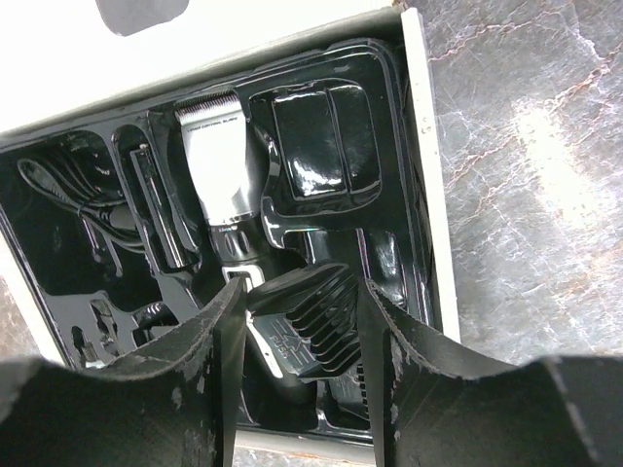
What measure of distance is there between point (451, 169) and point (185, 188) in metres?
0.135

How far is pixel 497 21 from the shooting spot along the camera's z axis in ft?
0.533

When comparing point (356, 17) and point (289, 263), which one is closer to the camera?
point (356, 17)

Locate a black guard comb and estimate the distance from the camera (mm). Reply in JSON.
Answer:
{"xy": [311, 316], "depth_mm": 141}

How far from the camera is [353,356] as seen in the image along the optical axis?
0.505ft

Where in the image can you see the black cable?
(58, 180)

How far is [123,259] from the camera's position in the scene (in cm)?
24.2

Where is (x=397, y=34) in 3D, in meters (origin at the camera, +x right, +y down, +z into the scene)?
(0.031, -0.071, 0.134)

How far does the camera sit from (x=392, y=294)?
175 mm

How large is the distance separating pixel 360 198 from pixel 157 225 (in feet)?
0.360

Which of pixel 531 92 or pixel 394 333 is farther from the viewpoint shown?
pixel 531 92

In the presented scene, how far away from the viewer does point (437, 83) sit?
0.585ft

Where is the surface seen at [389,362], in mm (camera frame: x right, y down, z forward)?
(19, 31, 92)

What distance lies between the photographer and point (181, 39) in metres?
0.147

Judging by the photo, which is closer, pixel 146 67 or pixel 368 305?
pixel 368 305

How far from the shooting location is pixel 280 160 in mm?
180

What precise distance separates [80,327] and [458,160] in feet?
0.836

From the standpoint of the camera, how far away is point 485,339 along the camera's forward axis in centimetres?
21.6

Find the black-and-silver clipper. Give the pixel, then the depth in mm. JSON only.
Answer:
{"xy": [219, 180], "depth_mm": 185}
